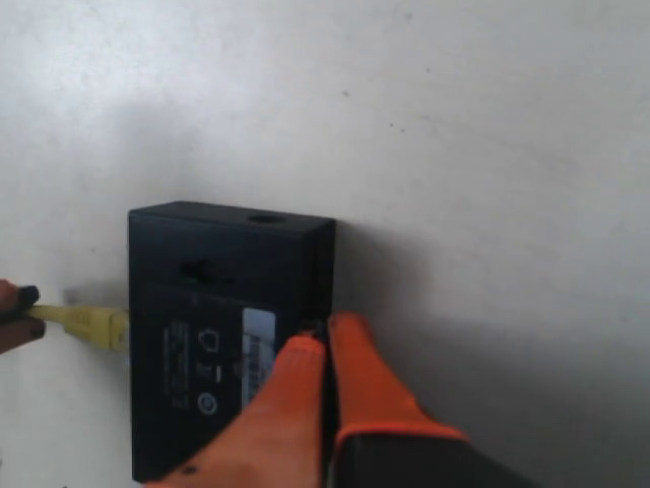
<question>Need depth of the spot at pixel column 159, row 128 from the camera. (Unit: inches) Leave out the unit.</question>
<answer>6.0</answer>
<question>How distant is the spot at pixel column 225, row 416 from the spot at pixel column 588, row 118, in inches? Leave out the unit.</question>
<answer>4.2</answer>
<question>Report the depth value at the spot at pixel column 588, row 118. (Unit: inches) Leave out the unit.</question>
<answer>4.2</answer>
<question>Is distance camera to the spot at pixel column 346, row 300 smaller than 3 inches? (Y/N)</question>
<answer>N</answer>
<question>What's the z-distance of the spot at pixel column 225, row 416 from the camera, in inches? Leave out the unit.</question>
<answer>4.8</answer>
<question>9.1 inches: is the spot at pixel column 597, row 352 farther than that from the camera? (Y/N)</question>
<answer>N</answer>
<question>Please tell me the depth of the spot at pixel column 585, row 56 as seen from the camera. (Unit: inches) Leave out the unit.</question>
<answer>4.2</answer>
